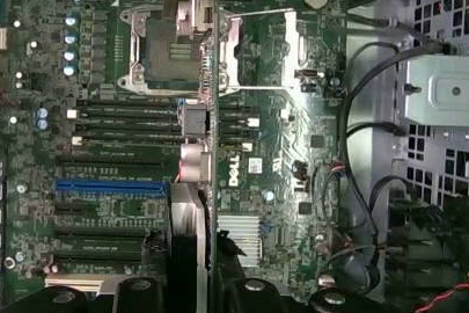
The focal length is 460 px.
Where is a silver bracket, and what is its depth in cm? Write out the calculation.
Location: (451, 89)
Edge pixels: (464, 126), (468, 57)
Size in pixels = √((468 − 464)² + (126 − 57)²) = 69 px
Physical size ≈ 4.8 cm
Depth = focal length × physical size ÷ size in pixels = 460 × 4.8 ÷ 69 = 32.0 cm
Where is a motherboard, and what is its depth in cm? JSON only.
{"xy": [90, 129], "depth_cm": 38.3}
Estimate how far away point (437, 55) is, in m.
0.314
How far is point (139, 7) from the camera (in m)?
0.384
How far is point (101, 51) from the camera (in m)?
0.382
